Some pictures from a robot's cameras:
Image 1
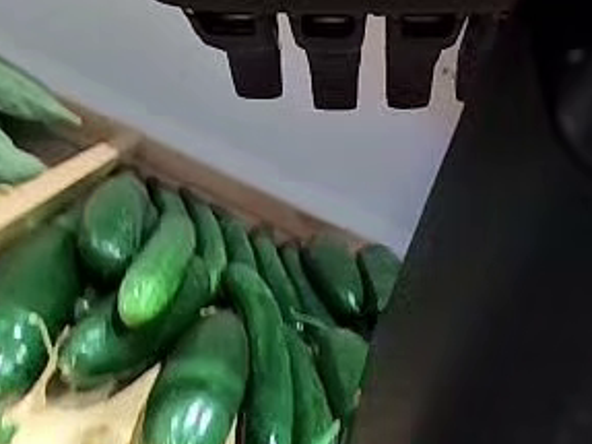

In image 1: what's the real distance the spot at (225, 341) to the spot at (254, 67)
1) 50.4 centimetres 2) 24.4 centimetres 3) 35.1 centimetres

2

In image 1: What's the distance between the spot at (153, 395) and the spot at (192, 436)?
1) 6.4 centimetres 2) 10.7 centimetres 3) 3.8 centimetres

3

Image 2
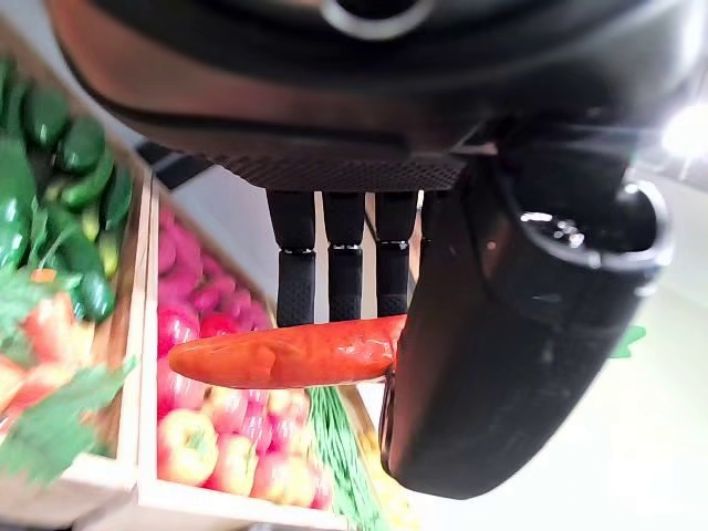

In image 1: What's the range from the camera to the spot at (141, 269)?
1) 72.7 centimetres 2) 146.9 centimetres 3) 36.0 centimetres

3

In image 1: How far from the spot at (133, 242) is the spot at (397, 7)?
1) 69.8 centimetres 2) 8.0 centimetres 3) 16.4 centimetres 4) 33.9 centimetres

4

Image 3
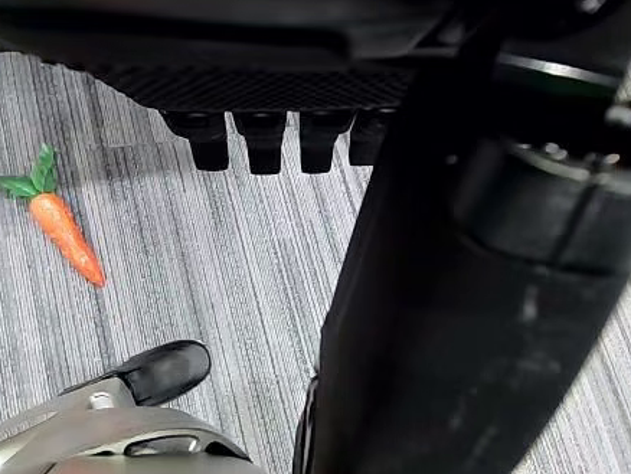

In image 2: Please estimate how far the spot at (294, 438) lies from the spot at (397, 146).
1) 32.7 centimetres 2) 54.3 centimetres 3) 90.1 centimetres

2

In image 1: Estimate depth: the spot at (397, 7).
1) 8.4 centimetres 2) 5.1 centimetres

1

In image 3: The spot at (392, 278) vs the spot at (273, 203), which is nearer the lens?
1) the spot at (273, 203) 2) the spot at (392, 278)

2

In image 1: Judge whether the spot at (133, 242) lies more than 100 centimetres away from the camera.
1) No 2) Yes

1

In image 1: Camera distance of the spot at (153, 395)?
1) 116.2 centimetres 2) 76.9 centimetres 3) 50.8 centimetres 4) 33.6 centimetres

4

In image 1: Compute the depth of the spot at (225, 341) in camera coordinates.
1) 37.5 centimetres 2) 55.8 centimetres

1

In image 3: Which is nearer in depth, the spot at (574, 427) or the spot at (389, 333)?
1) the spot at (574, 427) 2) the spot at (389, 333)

2

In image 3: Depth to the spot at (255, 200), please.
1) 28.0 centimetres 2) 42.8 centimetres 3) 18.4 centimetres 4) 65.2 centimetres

4

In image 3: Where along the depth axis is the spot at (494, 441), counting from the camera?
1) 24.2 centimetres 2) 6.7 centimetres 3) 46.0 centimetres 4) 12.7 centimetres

2

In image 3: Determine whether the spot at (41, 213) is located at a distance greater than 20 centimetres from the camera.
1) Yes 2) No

1

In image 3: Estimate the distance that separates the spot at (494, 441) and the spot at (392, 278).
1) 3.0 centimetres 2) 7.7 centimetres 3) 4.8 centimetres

1

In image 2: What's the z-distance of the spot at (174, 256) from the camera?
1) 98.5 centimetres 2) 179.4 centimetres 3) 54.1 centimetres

3

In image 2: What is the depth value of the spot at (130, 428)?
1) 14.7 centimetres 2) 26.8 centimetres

2

